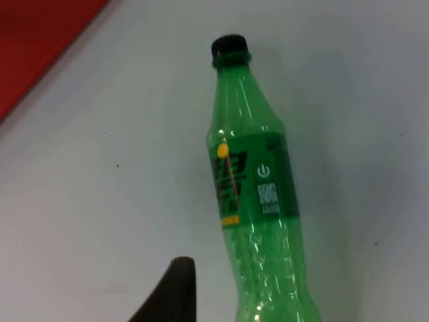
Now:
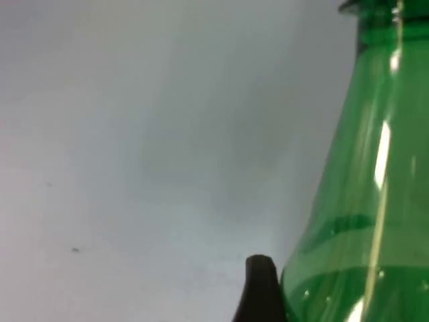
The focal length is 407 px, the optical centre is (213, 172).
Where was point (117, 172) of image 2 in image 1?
[137, 114]
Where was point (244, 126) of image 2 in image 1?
[198, 83]
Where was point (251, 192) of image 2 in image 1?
[206, 116]
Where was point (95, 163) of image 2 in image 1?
[125, 110]
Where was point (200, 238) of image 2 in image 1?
[181, 144]
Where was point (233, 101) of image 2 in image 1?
[192, 72]
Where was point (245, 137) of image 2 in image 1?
[200, 88]
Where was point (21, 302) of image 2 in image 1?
[86, 193]
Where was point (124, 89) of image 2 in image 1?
[138, 72]
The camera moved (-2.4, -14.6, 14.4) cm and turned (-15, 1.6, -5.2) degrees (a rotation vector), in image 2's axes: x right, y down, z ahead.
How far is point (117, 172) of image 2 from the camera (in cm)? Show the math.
Same point in image 1: (137, 114)
Lens distortion: small
Corrected for the turn = (137, 114) rotated by (15, -1.6, 5.2) degrees = (130, -10)
Shift in y = -10 - 172 = -182 px
Pixels from centre = -10 - 172 = -182 px
Depth = (focal length * move down - pixels from centre * move ahead) / shift = (407 * (-14.6) - (-182) * 14.4) / (-182) = (-5942.2 - (-2620.8)) / (-182) = -3321.4 / (-182) = 18.2 cm
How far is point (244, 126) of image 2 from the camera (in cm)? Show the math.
Same point in image 1: (198, 83)
Lens distortion: small
Corrected for the turn = (198, 83) rotated by (15, -1.6, 5.2) degrees = (199, -40)
Shift in y = -40 - 126 = -166 px
Pixels from centre = -40 - 172 = -212 px
Depth = (focal length * move down - pixels from centre * move ahead) / shift = (407 * (-14.6) - (-212) * 14.4) / (-166) = (-5942.2 - (-3052.8)) / (-166) = -2889.4 / (-166) = 17.4 cm
